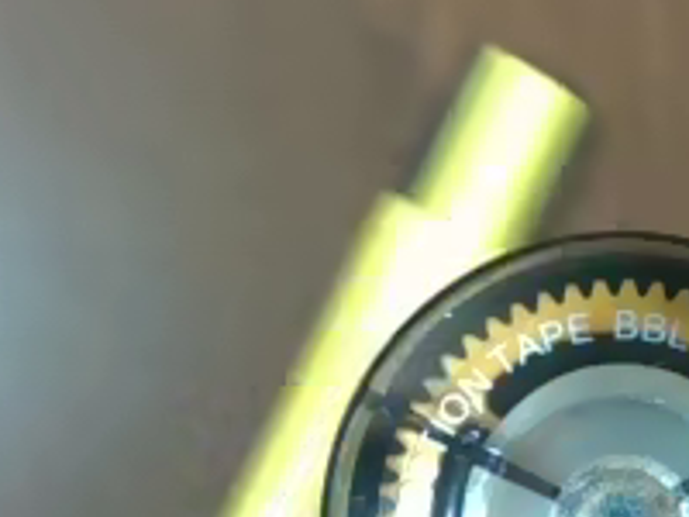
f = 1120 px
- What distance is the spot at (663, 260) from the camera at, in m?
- 0.086 meters.
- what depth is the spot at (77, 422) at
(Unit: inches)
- 8.5 inches.
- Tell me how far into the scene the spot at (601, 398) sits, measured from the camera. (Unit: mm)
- 82 millimeters.
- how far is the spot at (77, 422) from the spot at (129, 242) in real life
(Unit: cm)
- 3.4 centimeters.
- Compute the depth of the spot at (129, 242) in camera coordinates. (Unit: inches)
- 8.7 inches.
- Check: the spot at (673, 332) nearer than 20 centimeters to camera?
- Yes.
